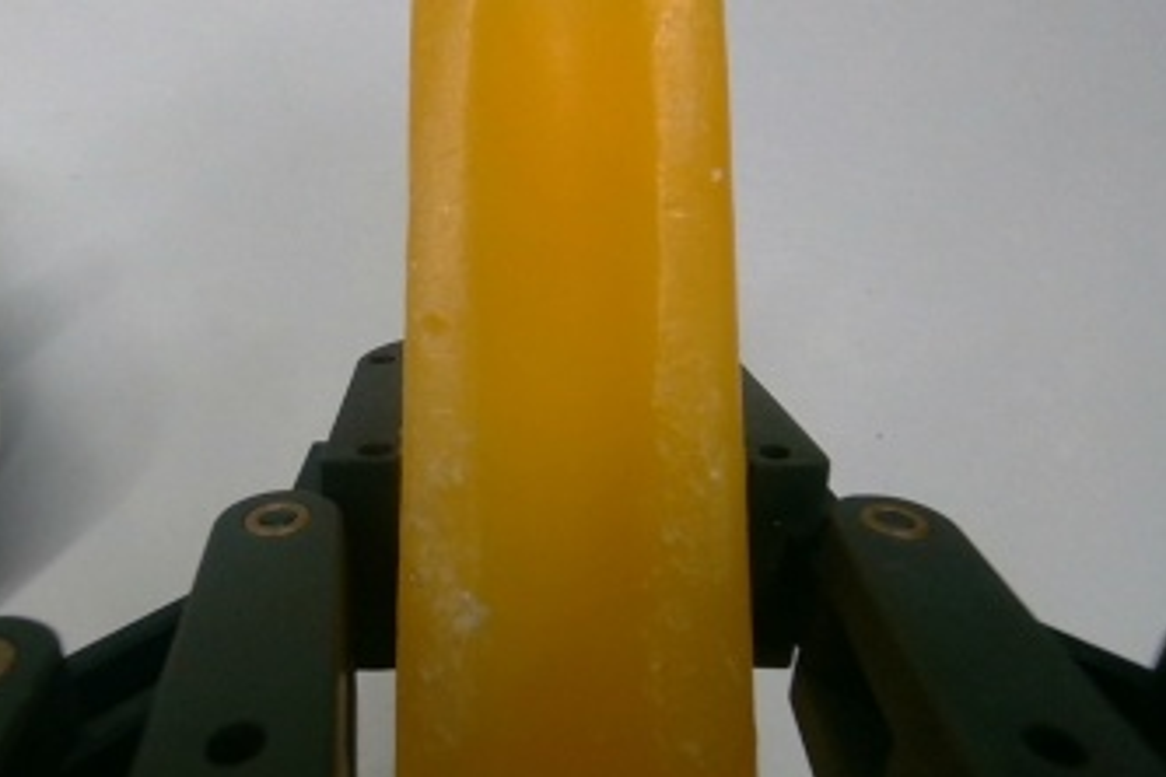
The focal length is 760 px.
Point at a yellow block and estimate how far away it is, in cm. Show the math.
Position in the image: (572, 684)
Edge pixels: (407, 420), (737, 420)
Size in the image = 737 - 407 = 330 px
Physical size: about 3.2 cm
Depth = focal length * physical size / size in the image = 760 * 3.2 / 330 = 7.4 cm
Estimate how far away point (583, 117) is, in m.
0.076
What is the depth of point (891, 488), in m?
0.214
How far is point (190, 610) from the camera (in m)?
0.064
